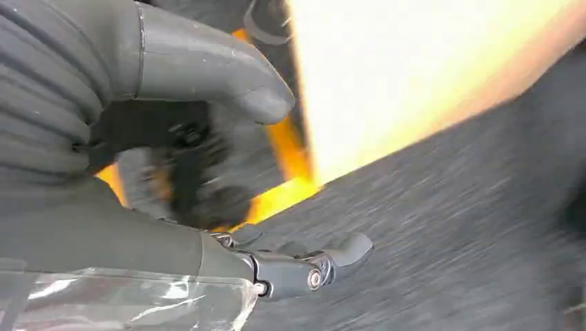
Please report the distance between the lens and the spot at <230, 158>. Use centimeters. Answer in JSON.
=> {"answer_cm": 74.2}
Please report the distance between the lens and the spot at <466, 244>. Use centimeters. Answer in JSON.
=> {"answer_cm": 62.3}
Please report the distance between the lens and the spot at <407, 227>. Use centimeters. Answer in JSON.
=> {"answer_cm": 64.5}
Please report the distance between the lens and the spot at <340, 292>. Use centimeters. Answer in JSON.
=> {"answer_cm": 60.6}
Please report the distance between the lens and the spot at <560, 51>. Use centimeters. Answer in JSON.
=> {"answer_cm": 57.8}
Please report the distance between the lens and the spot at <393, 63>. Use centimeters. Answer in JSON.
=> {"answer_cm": 38.2}
